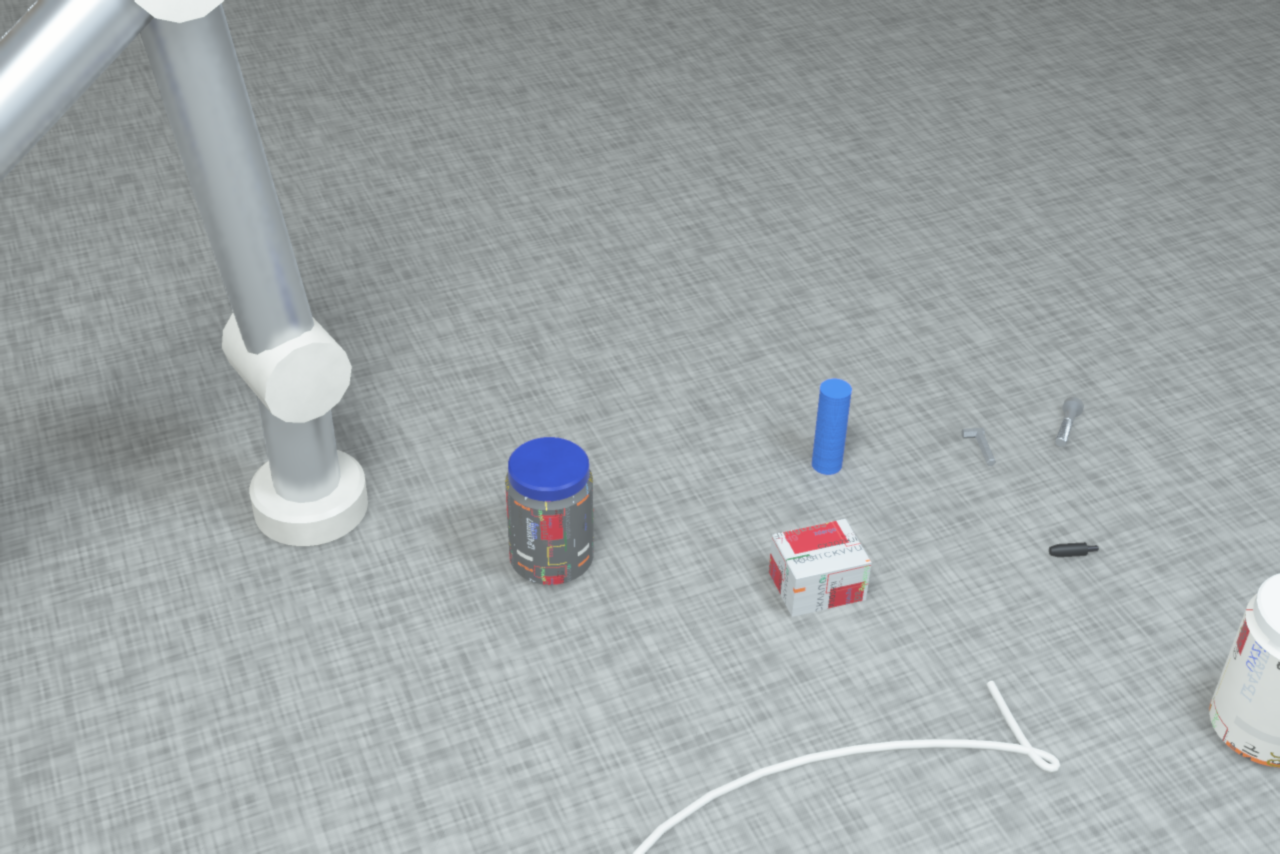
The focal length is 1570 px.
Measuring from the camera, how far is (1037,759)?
1.175 m

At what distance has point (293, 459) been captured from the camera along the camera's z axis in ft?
4.280

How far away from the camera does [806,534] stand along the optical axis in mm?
1299

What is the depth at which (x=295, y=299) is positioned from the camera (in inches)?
47.81

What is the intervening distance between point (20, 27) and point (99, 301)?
658 millimetres

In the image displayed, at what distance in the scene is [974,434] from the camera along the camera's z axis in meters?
1.463

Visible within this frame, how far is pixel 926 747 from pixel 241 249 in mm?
634

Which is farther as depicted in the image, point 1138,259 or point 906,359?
point 1138,259

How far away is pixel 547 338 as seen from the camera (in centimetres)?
157.7

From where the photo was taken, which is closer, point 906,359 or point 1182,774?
point 1182,774

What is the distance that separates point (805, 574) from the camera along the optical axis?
4.147ft

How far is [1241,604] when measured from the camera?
1.308 meters

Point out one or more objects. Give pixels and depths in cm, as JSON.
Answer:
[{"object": "box", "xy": [819, 567], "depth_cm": 127.0}]

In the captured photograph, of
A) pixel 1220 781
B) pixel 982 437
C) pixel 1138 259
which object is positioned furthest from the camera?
pixel 1138 259

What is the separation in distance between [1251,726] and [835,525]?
1.160 ft

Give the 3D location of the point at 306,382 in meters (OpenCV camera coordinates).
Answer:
(-0.265, -0.035, 1.245)

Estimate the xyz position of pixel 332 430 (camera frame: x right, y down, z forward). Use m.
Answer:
(-0.259, 0.003, 1.323)

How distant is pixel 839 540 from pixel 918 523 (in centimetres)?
11.6
